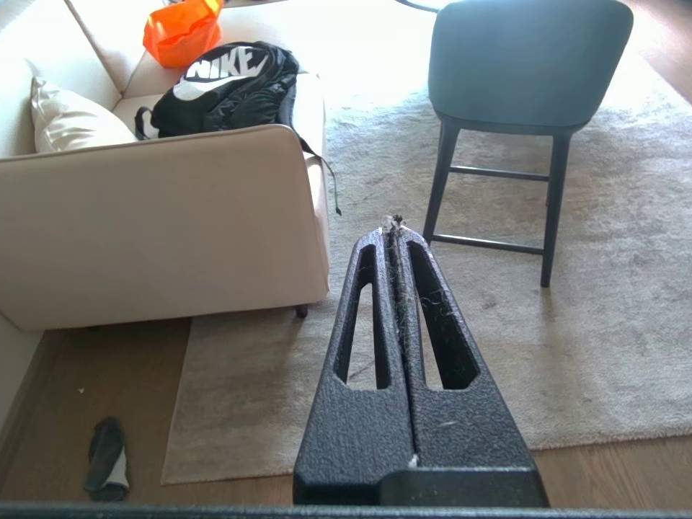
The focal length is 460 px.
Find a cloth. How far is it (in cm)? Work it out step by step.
Position in the image: (107, 459)
Endpoints: (88, 456), (127, 461)
Size in the image = √((127 − 88)² + (461 − 456)²) = 39 px
Real size ≈ 9.2 cm
Distance = focal length × real size ÷ size in the image = 460 × 9.2 ÷ 39 = 108.5 cm
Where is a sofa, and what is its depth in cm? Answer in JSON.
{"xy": [127, 223], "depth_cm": 98.2}
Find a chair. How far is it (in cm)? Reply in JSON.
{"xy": [523, 87], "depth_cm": 97.2}
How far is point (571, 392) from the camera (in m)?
1.154
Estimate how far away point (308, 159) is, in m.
1.181
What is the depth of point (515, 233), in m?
1.525
